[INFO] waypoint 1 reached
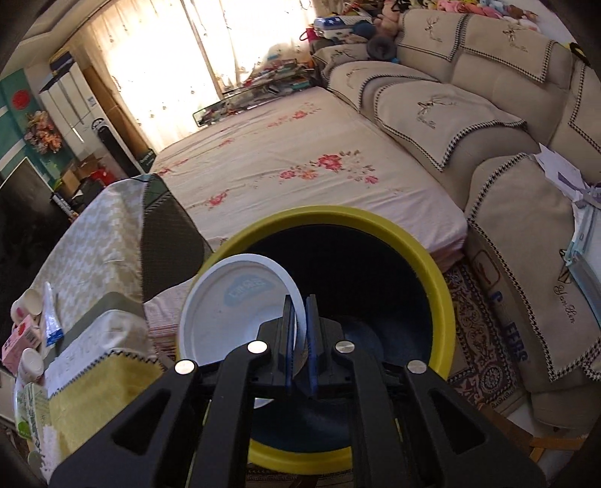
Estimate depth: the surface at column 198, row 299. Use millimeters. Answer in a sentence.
The camera is 132 mm from the surface at column 198, row 299.
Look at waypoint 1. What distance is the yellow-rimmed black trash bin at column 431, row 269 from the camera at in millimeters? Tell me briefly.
Close to 155 mm.
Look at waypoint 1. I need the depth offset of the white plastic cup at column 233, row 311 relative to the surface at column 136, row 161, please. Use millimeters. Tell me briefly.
-1755 mm, approximately.
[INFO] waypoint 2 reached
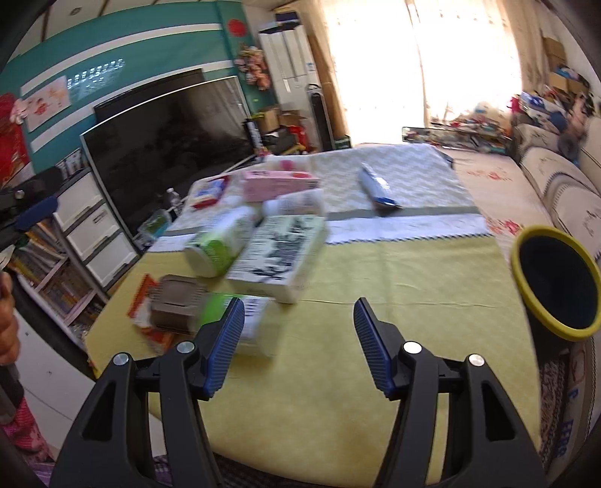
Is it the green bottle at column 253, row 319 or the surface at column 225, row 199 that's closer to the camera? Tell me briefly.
Should be the green bottle at column 253, row 319.
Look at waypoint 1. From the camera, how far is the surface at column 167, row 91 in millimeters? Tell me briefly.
Approximately 1791 mm.
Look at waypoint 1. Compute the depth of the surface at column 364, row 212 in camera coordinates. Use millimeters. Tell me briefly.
Looks like 203 mm.
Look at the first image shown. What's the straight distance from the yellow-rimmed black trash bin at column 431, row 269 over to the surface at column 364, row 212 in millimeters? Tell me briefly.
Straight line: 80 mm.
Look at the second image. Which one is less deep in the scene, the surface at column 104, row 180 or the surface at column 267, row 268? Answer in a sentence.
It looks like the surface at column 267, row 268 is nearer.
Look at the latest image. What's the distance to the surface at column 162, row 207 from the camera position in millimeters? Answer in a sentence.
That's 1463 mm.
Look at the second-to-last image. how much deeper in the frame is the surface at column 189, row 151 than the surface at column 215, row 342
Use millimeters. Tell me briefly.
1543 mm.
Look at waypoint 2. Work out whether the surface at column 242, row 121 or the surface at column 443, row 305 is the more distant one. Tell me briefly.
The surface at column 242, row 121, by depth.
